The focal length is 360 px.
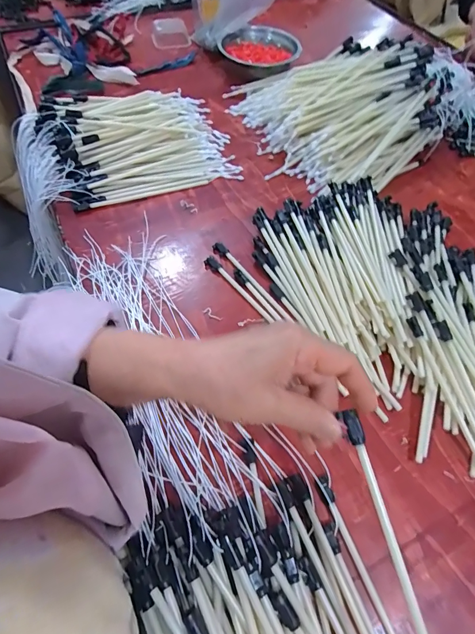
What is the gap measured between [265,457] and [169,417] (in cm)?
10.2

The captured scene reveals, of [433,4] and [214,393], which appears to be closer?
[214,393]

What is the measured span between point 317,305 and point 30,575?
349mm

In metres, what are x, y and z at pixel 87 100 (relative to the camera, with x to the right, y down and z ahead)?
(-0.248, -0.357, 0.596)

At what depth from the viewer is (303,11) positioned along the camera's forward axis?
999 millimetres

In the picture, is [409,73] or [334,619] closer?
[334,619]

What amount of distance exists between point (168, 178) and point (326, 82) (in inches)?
11.44

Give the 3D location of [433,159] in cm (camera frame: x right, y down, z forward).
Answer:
(34.1, -27.5, 62.9)

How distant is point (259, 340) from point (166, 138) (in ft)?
1.529

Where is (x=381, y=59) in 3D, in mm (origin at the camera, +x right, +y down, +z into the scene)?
(225, -401, 563)

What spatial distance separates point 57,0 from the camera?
0.922 m

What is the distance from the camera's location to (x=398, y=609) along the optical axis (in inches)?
11.11

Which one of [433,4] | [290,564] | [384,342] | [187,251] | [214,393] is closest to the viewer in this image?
[214,393]

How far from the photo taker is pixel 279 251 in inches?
18.36

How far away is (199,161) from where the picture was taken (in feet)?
1.875

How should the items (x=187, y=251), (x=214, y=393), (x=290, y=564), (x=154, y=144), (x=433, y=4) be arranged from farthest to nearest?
(x=433, y=4) > (x=154, y=144) > (x=187, y=251) > (x=290, y=564) > (x=214, y=393)

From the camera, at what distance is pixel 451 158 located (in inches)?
24.58

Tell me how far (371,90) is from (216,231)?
1.117 feet

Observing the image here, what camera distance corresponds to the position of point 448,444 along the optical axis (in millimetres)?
363

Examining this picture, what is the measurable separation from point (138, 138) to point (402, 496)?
578mm

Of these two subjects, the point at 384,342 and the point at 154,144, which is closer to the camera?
the point at 384,342

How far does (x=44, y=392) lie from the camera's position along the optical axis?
168 mm

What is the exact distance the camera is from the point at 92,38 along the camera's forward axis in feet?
2.513
